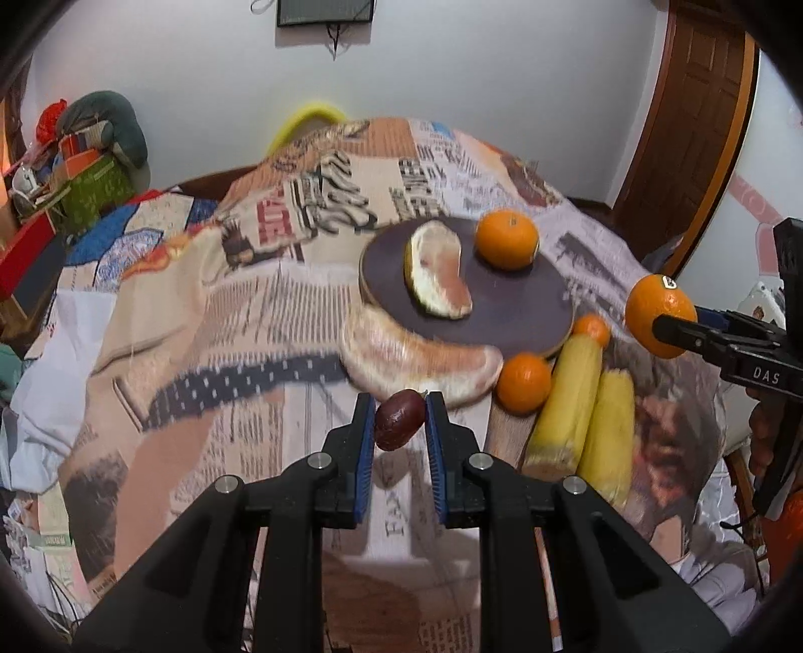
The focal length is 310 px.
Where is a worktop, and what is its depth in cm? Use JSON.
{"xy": [241, 321], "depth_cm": 20.7}
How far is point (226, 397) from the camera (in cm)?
16.6
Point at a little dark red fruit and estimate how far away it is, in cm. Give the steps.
Position in the image: (399, 419)
Edge pixels: (380, 403), (415, 435)
Apparent span = √((415 − 380)² + (435 − 403)²) = 47 px
Physical span ≈ 1.8 cm
Depth = focal length × physical span ÷ apparent span = 310 × 1.8 ÷ 47 = 11.9 cm
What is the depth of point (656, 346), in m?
0.165
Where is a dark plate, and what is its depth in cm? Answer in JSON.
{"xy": [522, 311], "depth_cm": 25.4}
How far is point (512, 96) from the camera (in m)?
1.235
